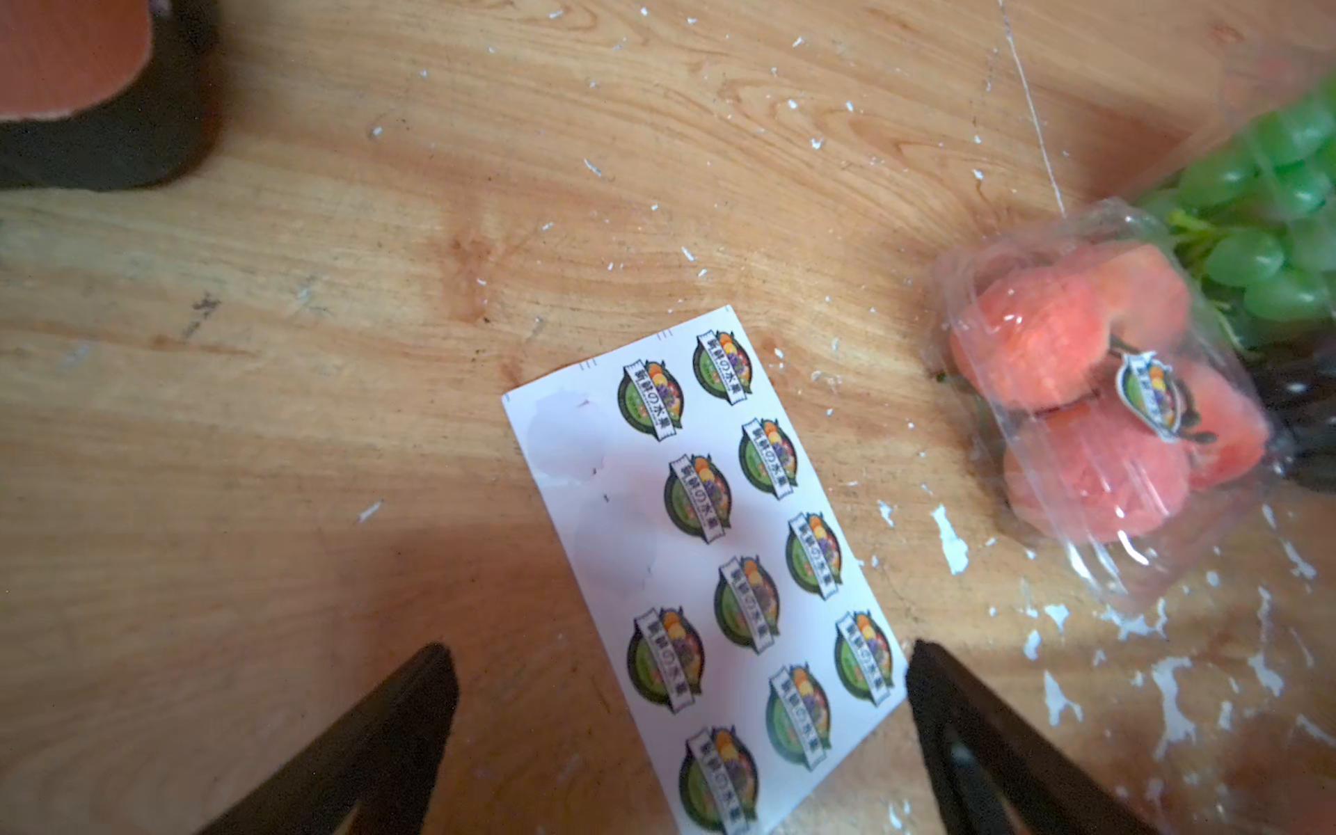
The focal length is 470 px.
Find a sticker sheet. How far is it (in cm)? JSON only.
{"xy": [614, 507], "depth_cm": 12.5}
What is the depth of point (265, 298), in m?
0.115
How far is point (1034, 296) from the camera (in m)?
0.137
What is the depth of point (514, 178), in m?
0.142
